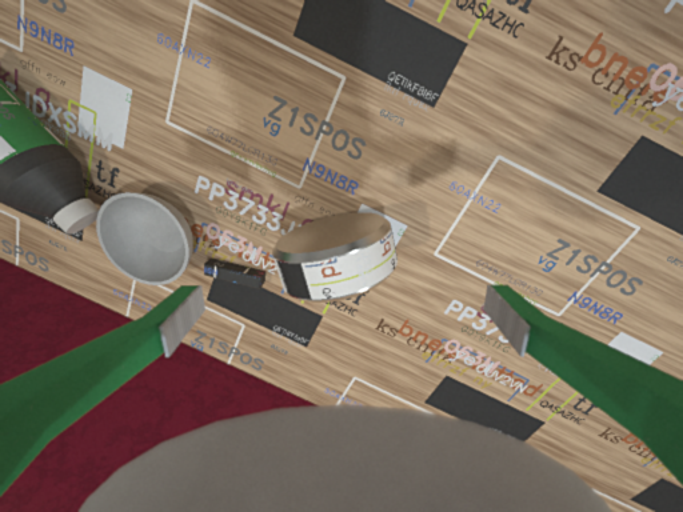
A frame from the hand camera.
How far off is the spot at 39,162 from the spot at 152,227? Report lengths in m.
0.087 m.

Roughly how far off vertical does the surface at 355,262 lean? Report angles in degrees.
61°.

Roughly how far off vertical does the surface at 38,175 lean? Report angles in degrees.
35°.

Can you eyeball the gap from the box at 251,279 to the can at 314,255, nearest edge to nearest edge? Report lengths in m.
0.041 m.

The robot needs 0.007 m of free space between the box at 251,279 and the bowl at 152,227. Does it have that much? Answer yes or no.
Yes.

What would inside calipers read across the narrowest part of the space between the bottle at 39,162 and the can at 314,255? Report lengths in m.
0.156 m.

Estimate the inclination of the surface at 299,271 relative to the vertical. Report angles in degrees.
70°.

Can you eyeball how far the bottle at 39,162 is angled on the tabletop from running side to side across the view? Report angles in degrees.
51°.

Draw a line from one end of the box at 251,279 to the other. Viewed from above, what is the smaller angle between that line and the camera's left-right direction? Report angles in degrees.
11°.

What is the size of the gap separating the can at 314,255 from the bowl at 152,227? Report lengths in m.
0.078 m.

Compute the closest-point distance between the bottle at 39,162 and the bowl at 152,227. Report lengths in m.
0.004 m.

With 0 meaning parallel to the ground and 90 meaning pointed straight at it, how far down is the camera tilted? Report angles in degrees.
65°.

